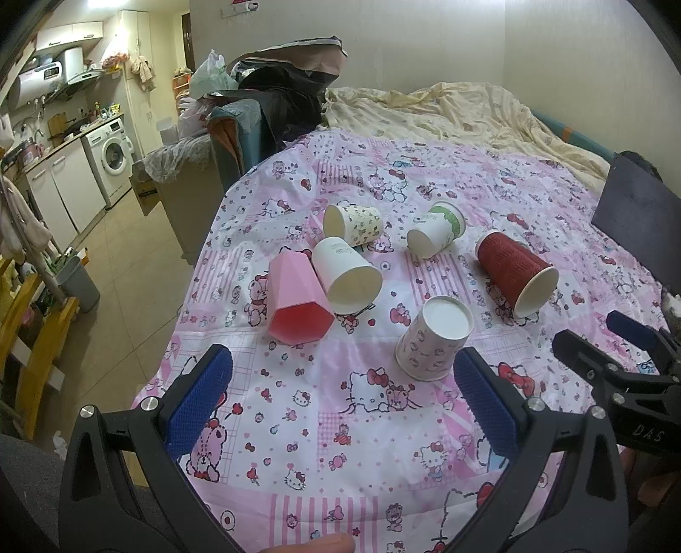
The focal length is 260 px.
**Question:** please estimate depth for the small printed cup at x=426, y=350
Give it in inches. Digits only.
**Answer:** 9.0

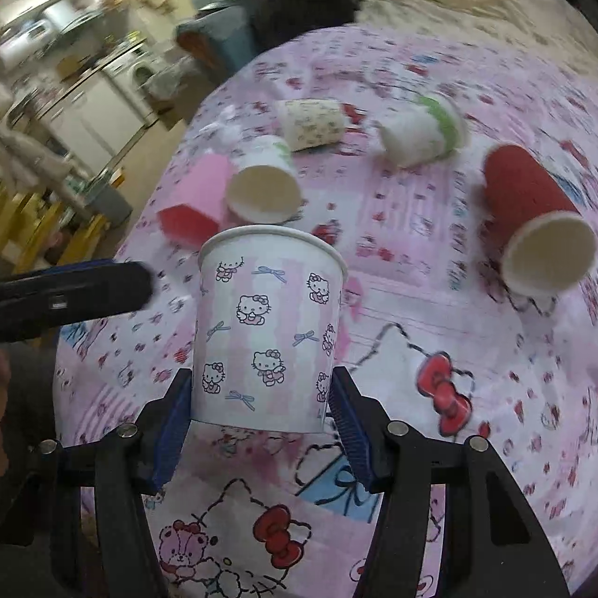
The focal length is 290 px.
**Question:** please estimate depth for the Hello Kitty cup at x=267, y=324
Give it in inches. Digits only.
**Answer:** 3.9

